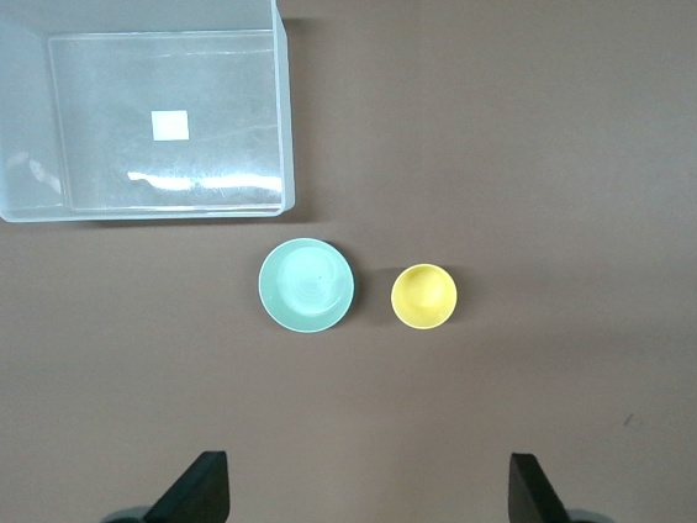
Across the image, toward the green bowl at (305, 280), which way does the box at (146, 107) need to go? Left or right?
right
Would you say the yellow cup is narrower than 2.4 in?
no
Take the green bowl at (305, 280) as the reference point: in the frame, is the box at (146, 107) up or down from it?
up
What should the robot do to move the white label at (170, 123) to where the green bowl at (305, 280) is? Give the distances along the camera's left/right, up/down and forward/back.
6.6 in right, 7.9 in down and 1.3 in forward
